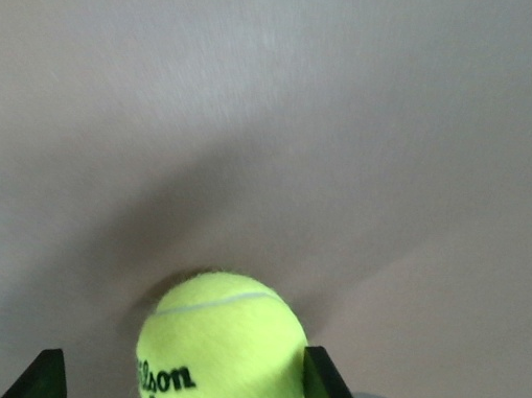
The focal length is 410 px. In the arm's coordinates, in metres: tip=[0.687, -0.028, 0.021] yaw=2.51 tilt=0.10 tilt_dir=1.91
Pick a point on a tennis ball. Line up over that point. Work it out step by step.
Tennis ball: pixel (222, 343)
Where the gripper would land: (184, 355)
Error right in the picture ≈ 0.012 m
Error up in the picture ≈ 0.020 m
Picture right, in the arm's axes = (cos(yaw), sin(yaw)) = (cos(2.51), sin(2.51)) = (-0.807, 0.590)
Picture up, in the arm's axes = (-sin(yaw), cos(yaw)) = (-0.590, -0.807)
Move = error right × picture right + error up × picture up = 0.012 × (-0.807, 0.590) + 0.020 × (-0.590, -0.807) = (-0.021, -0.009) m
Target = tip + move = (0.687, -0.028) + (-0.021, -0.009) = (0.666, -0.037) m
Distance to move = √((-0.021)² + (-0.009)²) = 0.023 m
Lined up already (within 0.02 m)? 0.023 ≥ 0.02, so no
